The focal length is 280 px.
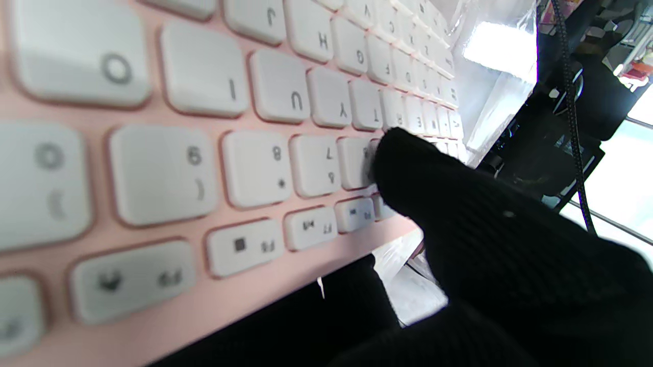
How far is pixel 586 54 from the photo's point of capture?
1.262 meters

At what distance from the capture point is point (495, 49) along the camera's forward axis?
275 mm

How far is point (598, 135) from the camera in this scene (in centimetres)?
145.5

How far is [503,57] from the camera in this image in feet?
0.997

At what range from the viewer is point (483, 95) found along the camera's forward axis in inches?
12.91
